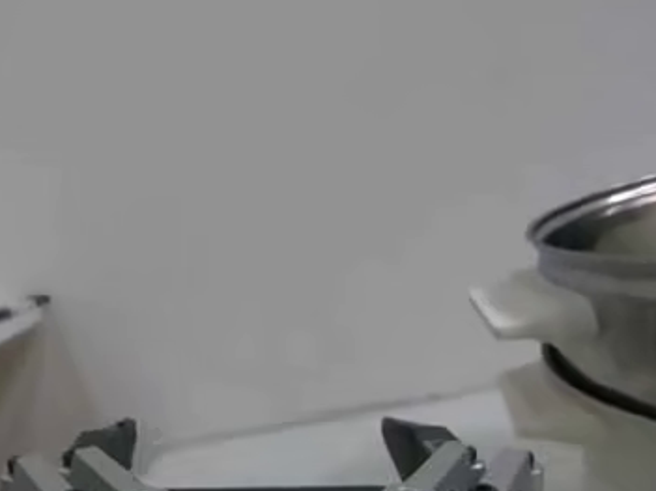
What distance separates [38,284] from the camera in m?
0.69

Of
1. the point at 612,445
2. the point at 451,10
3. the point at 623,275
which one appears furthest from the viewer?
the point at 451,10

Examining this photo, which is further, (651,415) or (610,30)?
(610,30)

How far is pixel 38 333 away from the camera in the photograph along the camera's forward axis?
0.69 metres

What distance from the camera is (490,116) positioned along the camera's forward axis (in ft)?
2.18

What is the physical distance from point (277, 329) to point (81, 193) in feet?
0.90

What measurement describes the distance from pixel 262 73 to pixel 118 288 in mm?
290

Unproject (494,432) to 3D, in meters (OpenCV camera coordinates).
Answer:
(0.156, 0.179, 0.608)

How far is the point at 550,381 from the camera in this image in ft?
1.18

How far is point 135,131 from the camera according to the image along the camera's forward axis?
666 millimetres

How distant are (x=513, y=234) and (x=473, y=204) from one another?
5.2cm

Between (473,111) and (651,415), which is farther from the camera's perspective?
(473,111)

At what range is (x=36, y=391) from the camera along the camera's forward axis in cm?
69.9

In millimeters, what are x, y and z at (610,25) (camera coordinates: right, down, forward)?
(263, -208, 646)

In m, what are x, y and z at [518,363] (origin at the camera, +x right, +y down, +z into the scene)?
(0.203, 0.129, 0.700)

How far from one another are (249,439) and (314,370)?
0.365 feet

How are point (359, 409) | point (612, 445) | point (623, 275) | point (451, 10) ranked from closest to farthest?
point (623, 275) → point (612, 445) → point (451, 10) → point (359, 409)

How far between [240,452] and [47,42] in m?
0.51

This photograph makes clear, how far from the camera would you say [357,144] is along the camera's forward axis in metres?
0.67

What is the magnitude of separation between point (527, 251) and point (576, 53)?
0.20 meters

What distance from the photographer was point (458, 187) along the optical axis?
26.62 inches

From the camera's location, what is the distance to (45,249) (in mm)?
682
